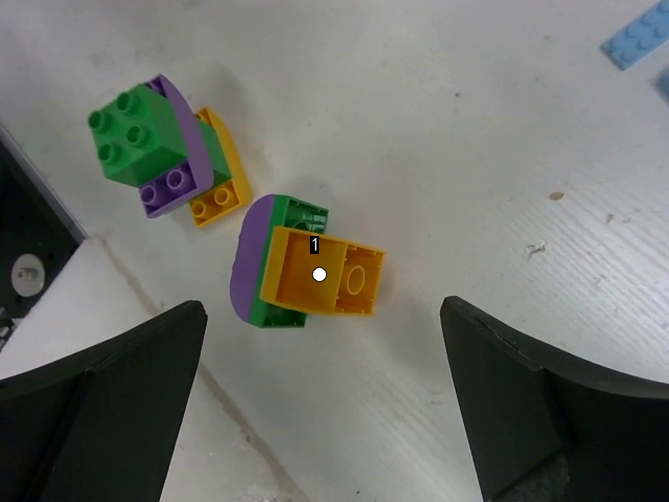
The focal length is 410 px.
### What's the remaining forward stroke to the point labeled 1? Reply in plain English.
Counting only the direction the gripper points, the point labeled 1 is ahead of the jaw tips by 23 millimeters.

